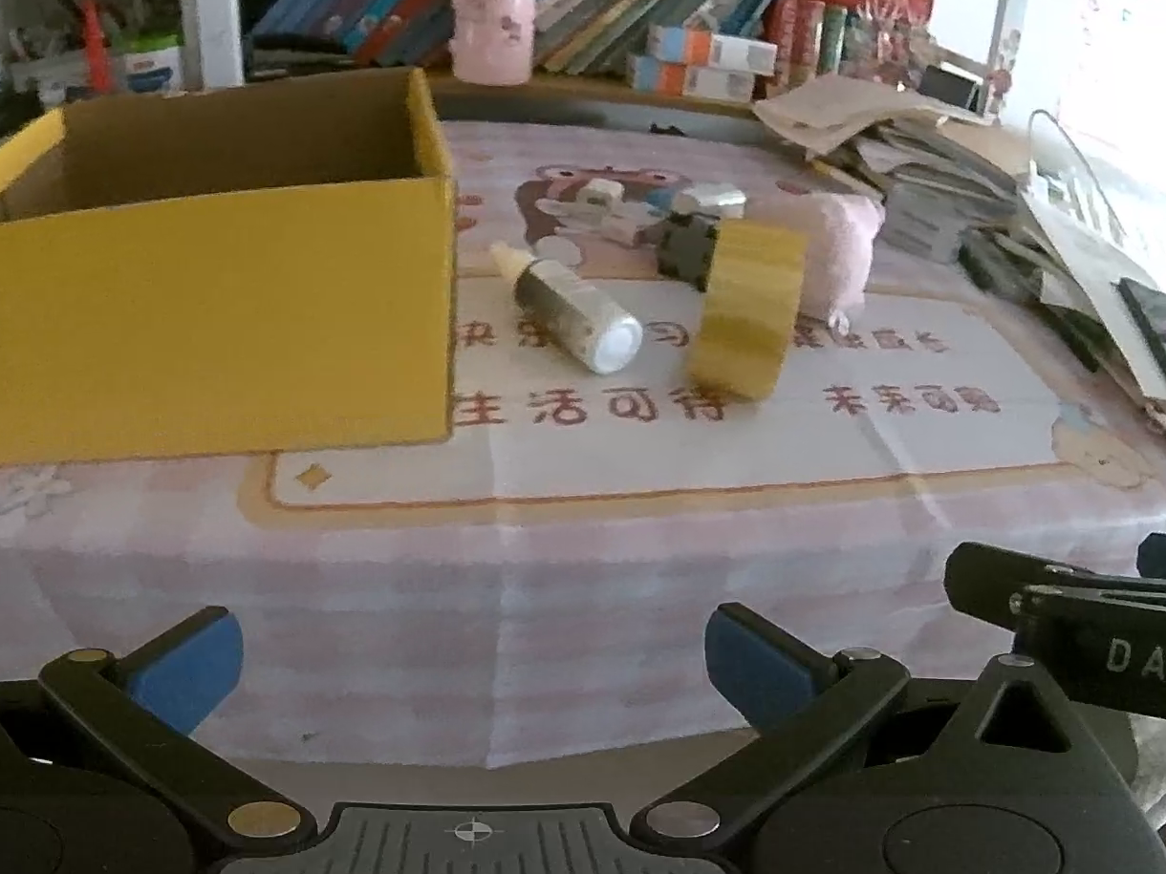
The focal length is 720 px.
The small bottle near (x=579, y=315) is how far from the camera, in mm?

Roughly 348 millimetres

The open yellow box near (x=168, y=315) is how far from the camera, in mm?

Roughly 261 millimetres

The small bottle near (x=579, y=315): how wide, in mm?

Roughly 34 millimetres

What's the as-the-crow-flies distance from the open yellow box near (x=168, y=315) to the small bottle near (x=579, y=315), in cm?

Roughly 19 centimetres

